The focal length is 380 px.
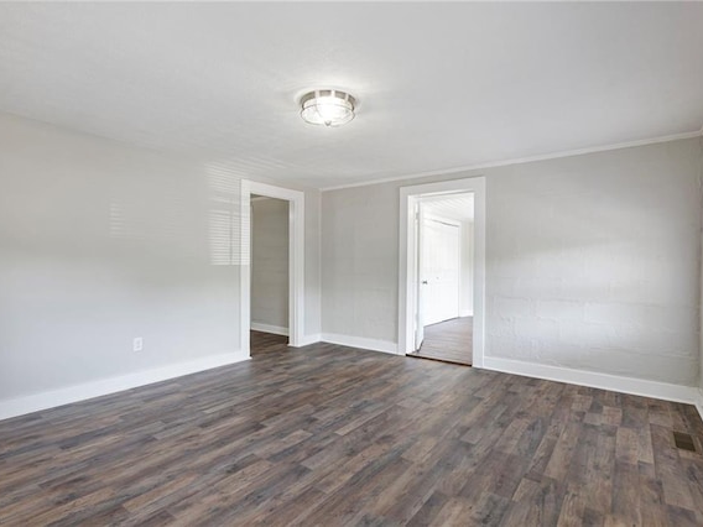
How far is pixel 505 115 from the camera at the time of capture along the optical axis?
117 inches

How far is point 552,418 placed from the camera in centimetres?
308

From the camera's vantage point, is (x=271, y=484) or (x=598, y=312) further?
(x=598, y=312)

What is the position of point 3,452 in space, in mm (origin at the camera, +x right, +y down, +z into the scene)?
(-2248, 1217, 2420)

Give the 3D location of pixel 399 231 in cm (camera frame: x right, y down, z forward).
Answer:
(64, -43, 519)

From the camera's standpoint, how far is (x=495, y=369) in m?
4.41

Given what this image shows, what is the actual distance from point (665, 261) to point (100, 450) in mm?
4793

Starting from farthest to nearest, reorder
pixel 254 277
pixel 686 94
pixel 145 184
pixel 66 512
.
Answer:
1. pixel 254 277
2. pixel 145 184
3. pixel 686 94
4. pixel 66 512

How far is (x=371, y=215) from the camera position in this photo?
5.45m

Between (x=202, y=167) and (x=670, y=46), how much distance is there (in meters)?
4.08

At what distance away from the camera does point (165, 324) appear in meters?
3.98

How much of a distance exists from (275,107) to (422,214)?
3059 mm

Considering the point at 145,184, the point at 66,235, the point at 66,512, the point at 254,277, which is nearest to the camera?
the point at 66,512

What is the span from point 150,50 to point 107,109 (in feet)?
3.54

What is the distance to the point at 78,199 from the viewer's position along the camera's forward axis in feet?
10.8

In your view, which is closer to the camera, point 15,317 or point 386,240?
point 15,317

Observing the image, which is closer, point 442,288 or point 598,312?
point 598,312

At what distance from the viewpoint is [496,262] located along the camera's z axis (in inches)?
174

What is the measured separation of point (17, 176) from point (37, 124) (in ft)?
1.52

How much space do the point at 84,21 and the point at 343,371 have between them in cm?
367

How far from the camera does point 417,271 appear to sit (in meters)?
5.25

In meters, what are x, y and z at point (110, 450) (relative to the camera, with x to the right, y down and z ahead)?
(-1.58, 1.23, 2.48)

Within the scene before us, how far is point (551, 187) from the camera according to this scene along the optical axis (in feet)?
13.4
